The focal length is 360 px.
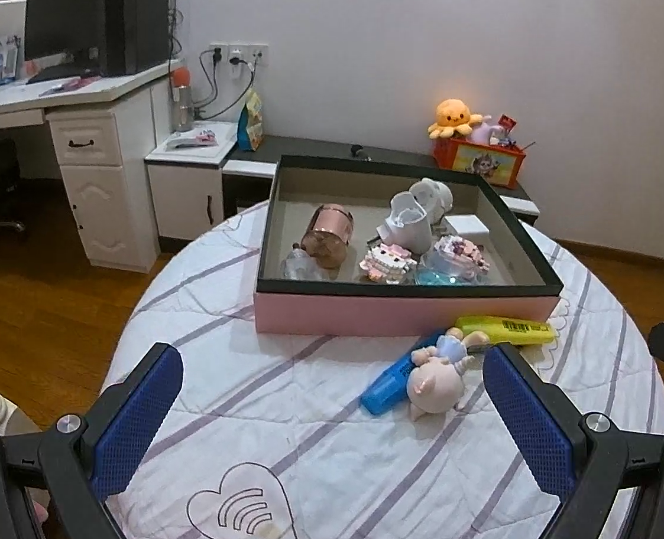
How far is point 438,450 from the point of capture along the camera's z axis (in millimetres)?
228

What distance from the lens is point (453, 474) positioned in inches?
8.39

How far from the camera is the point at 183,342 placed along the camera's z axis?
273mm

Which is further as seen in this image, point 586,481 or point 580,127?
point 580,127

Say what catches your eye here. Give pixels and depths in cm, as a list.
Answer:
- round striped table [327, 449]: 22.4 cm
- copper cup [330, 242]: 34.2 cm
- pink box [398, 316]: 29.4 cm
- blue marker [389, 381]: 25.8 cm
- pig doll [436, 381]: 22.2 cm
- white holder [407, 225]: 35.8 cm

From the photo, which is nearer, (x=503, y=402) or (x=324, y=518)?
(x=503, y=402)

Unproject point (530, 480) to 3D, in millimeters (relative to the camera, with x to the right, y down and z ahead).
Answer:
(143, 158, 205)

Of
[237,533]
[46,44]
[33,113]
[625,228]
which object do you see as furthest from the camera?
[625,228]

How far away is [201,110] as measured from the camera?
136.0cm

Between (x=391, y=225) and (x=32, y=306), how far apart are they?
140.5 cm

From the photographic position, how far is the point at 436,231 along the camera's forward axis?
0.421 m

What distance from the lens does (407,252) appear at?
0.358 meters

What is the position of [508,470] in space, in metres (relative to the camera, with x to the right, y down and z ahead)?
(0.126, 0.149, 0.213)

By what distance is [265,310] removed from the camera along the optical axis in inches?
11.07

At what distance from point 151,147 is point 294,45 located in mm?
664

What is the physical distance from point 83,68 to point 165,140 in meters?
0.498

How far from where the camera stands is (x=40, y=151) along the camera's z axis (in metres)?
1.485

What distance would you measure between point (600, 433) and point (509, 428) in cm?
3.1
